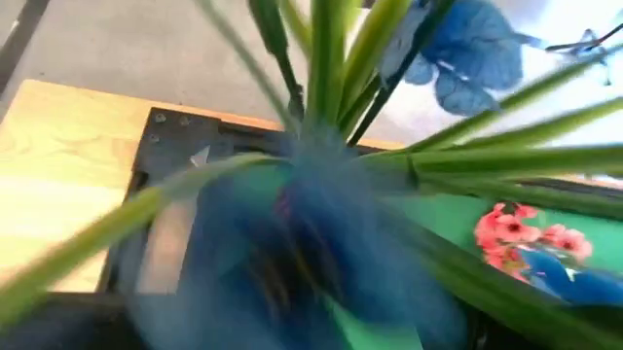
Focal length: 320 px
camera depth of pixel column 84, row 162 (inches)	9.2
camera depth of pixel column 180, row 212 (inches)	9.5
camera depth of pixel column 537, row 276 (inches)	10.4
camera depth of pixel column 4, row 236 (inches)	8.3
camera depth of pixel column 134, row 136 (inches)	9.7
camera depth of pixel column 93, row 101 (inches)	9.8
